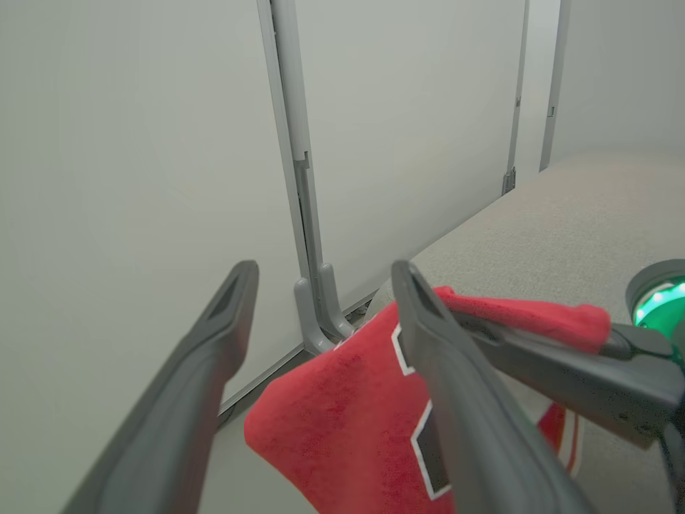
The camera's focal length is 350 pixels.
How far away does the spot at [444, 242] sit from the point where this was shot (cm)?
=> Roughly 63.3 cm from the viewpoint.
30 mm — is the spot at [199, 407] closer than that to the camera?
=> no
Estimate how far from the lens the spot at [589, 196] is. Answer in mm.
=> Maybe 679 mm.
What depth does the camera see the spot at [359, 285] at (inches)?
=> Its depth is about 37.2 in.
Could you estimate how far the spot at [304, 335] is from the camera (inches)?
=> The depth is 32.4 in.
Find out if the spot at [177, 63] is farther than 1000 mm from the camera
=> no
